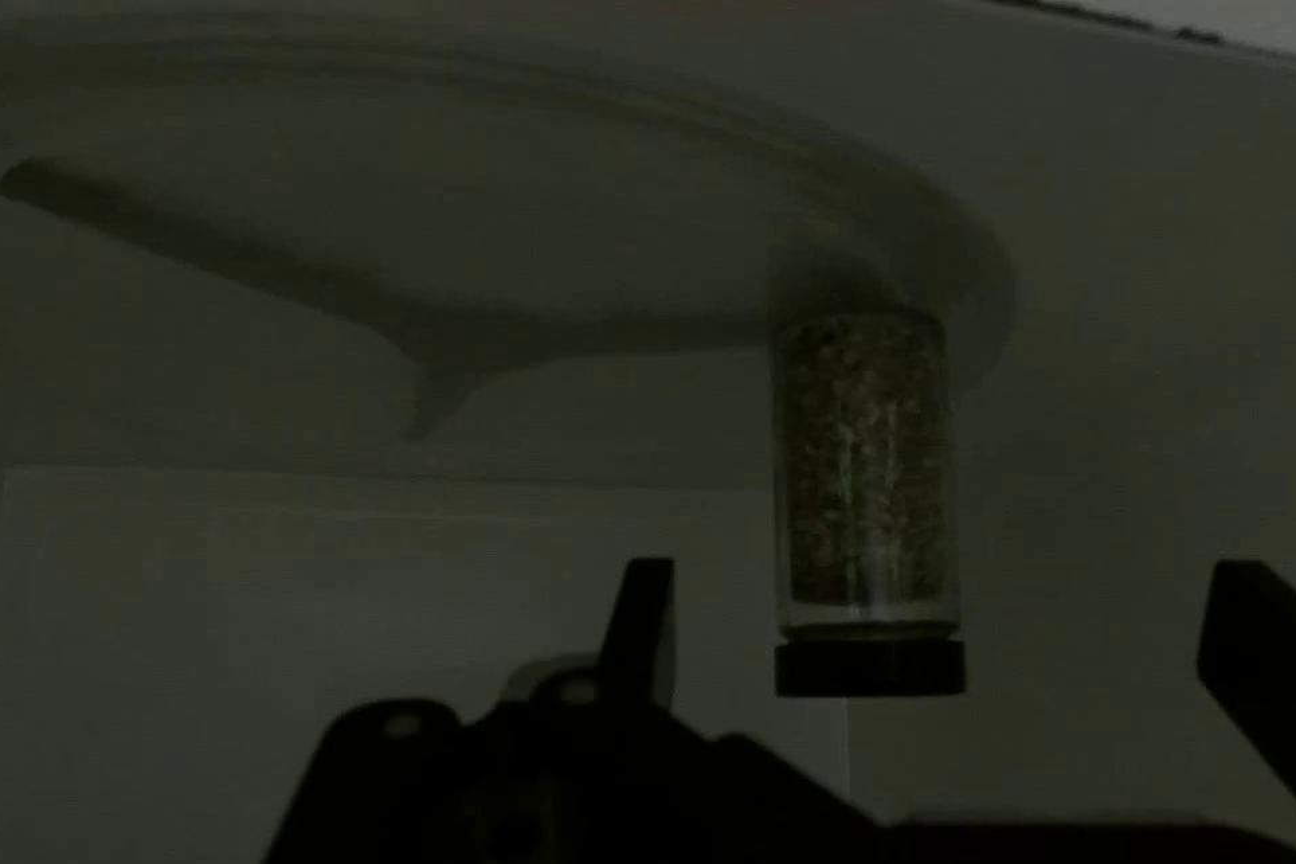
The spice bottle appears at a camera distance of 21.9 centimeters.
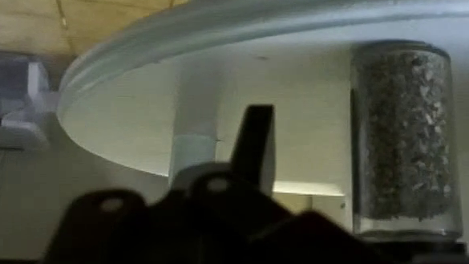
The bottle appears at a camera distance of 22.8 centimeters.
